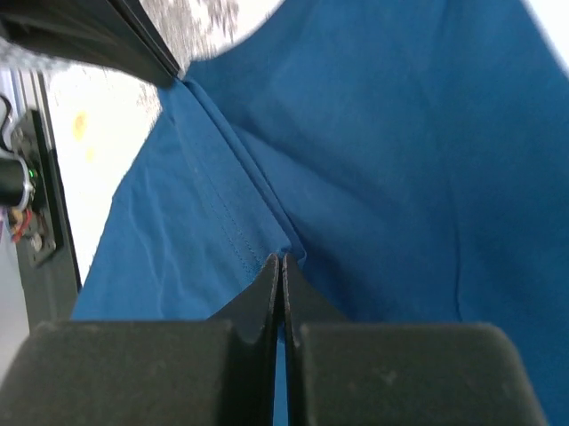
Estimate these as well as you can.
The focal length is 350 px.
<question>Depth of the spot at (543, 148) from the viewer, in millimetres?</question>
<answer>148 mm</answer>
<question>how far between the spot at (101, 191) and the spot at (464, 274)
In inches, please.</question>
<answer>12.9 in</answer>
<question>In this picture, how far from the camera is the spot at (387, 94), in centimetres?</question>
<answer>18.2 cm</answer>
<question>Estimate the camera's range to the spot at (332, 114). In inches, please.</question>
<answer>7.9 in</answer>
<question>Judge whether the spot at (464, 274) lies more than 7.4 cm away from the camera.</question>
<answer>yes</answer>
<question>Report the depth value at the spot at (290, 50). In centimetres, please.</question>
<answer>22.4 cm</answer>
